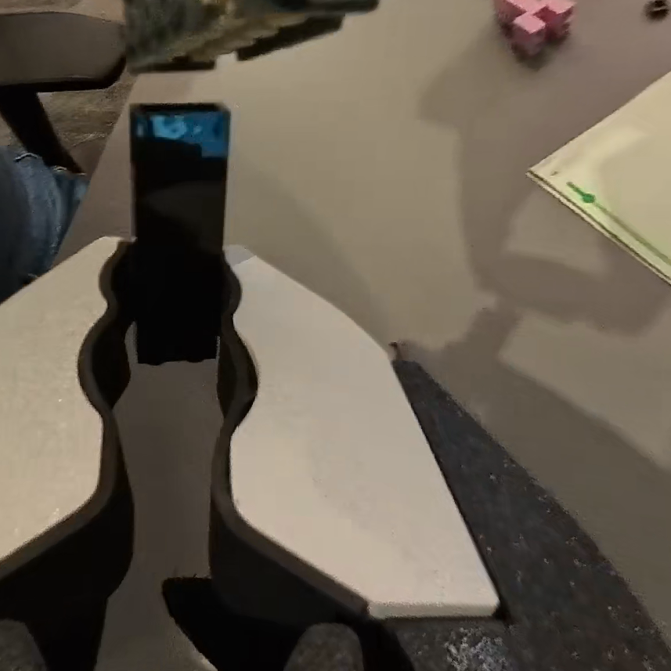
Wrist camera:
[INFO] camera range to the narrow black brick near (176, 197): 4.2 in
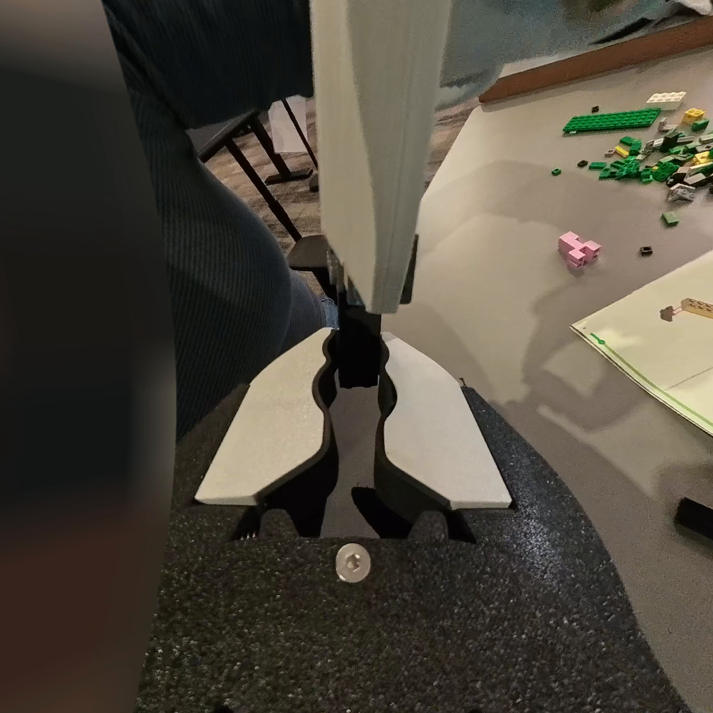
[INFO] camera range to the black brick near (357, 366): 4.7 in
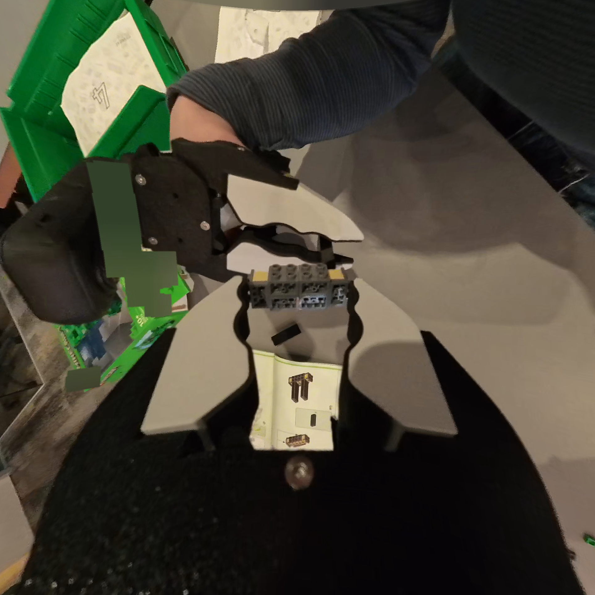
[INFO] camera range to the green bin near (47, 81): 15.9 in
